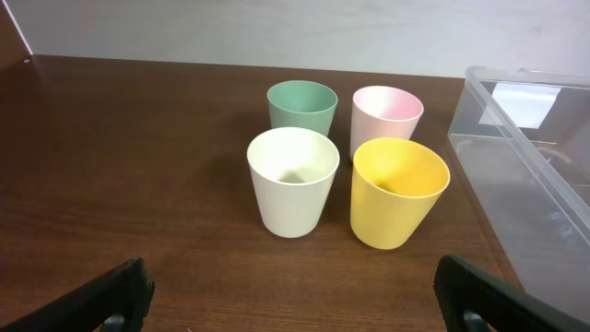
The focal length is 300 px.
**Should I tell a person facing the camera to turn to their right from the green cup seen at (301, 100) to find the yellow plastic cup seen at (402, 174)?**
no

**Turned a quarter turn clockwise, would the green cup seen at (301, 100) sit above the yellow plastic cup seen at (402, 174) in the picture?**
yes

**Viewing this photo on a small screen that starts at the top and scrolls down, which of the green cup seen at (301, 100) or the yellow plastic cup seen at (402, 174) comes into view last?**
the yellow plastic cup

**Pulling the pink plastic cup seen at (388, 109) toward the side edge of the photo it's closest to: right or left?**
right

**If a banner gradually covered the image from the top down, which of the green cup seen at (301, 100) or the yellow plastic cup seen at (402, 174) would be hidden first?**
the green cup

